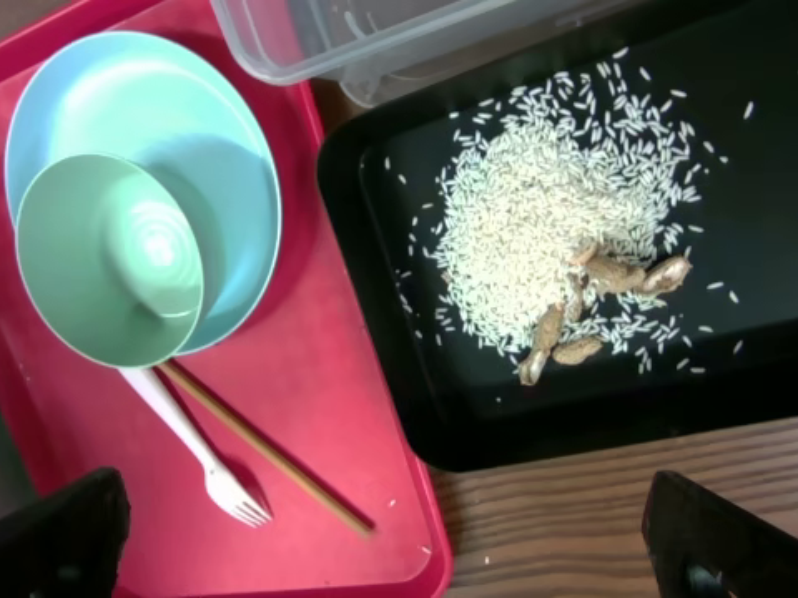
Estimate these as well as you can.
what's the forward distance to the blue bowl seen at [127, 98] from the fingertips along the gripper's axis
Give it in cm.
25.8
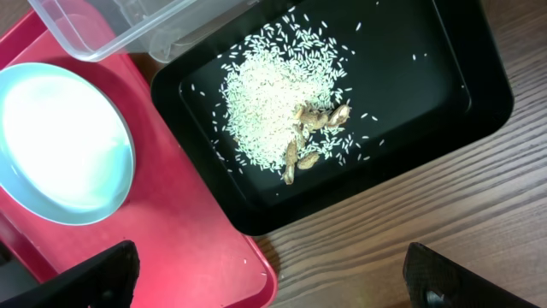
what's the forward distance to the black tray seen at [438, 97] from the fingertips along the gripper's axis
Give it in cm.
18.9
